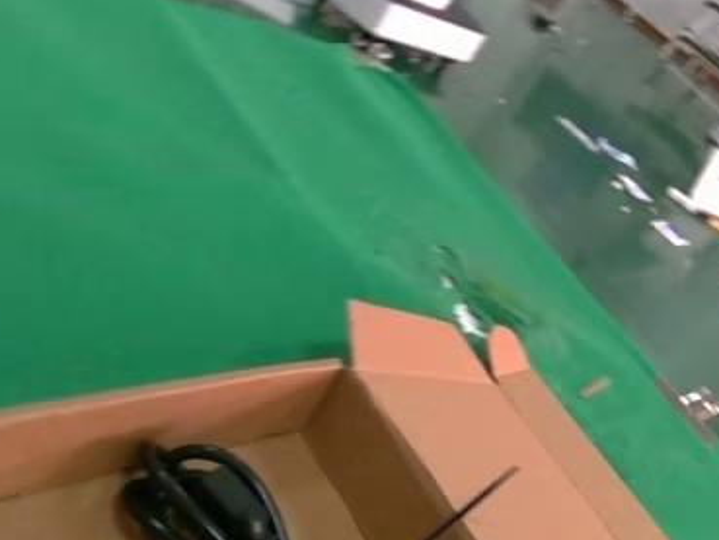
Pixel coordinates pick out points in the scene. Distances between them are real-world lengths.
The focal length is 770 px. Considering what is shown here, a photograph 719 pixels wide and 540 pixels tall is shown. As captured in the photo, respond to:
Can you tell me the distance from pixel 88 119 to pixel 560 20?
5207mm

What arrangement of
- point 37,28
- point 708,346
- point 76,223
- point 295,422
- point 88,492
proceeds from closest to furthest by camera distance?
1. point 88,492
2. point 295,422
3. point 76,223
4. point 37,28
5. point 708,346

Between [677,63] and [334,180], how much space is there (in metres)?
5.655

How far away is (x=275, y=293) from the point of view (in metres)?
0.491

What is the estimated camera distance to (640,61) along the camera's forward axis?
5387 mm

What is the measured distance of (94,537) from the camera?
31.6 cm

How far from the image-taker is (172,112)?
23.04 inches

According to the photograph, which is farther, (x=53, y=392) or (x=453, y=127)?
(x=453, y=127)

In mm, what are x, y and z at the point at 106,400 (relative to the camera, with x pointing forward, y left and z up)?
(307, 97, -50)

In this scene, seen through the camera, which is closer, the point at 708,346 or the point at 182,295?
the point at 182,295

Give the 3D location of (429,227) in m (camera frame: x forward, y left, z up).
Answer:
(0.655, -0.061, 0.037)

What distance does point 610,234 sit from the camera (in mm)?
3054

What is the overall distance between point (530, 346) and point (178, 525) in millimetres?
343

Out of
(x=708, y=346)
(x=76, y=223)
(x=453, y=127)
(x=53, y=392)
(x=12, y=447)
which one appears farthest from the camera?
(x=453, y=127)

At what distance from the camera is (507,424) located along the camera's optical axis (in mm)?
481

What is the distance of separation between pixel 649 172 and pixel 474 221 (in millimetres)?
3469

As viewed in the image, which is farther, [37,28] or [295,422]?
[37,28]

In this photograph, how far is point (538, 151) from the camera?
3335 mm

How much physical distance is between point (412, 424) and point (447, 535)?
5.9 cm

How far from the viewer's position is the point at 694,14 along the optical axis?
5491 millimetres

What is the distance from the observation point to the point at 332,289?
52.2cm

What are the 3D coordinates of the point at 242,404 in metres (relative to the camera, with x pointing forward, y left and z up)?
(0.362, 0.053, -0.062)

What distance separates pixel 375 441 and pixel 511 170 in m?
2.785
